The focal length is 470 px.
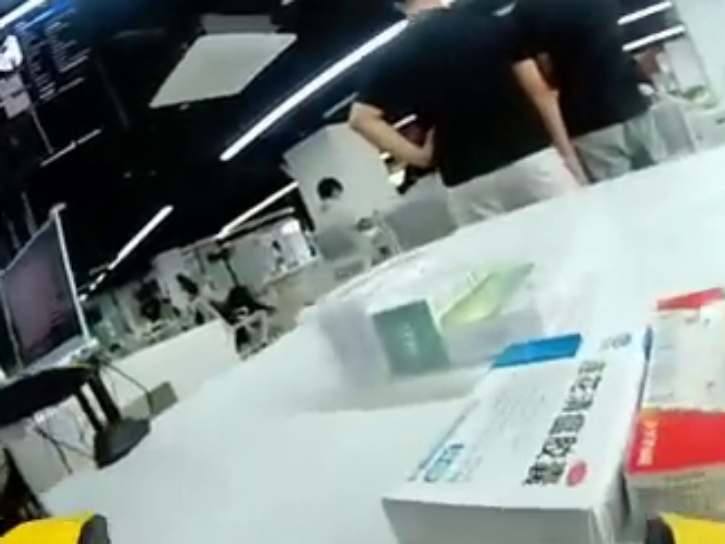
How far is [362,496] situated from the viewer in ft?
0.733

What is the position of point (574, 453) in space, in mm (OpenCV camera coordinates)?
(69, 58, 134)

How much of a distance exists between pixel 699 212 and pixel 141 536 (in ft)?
2.061

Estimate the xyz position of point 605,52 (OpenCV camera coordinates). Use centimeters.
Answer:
(87.7, -82.7, 143.3)

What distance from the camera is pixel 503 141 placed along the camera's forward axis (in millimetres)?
1464

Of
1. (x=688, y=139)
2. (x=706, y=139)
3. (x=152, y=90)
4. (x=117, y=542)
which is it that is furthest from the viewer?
(x=152, y=90)

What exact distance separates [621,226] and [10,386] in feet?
2.213

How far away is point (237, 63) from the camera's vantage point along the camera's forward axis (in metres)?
3.323

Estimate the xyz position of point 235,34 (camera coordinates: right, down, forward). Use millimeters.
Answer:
(-879, -1664, 2902)

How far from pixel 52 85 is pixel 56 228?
289mm

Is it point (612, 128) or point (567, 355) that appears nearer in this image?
point (567, 355)

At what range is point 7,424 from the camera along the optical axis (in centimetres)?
25.7

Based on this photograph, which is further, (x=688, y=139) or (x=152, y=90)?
(x=152, y=90)

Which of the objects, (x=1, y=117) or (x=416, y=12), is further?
(x=416, y=12)

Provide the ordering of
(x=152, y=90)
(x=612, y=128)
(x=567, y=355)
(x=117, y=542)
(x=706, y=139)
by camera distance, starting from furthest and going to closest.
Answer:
(x=152, y=90) → (x=706, y=139) → (x=612, y=128) → (x=117, y=542) → (x=567, y=355)

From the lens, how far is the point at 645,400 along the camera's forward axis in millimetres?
145

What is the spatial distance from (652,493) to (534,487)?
0.039 metres

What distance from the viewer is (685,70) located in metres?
4.535

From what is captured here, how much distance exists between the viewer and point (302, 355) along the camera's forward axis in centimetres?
62.6

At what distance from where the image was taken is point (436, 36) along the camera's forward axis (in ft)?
4.787

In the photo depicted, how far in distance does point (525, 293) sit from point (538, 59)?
59.84 inches

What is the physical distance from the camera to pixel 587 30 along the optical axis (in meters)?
1.418

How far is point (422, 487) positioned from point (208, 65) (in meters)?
3.603
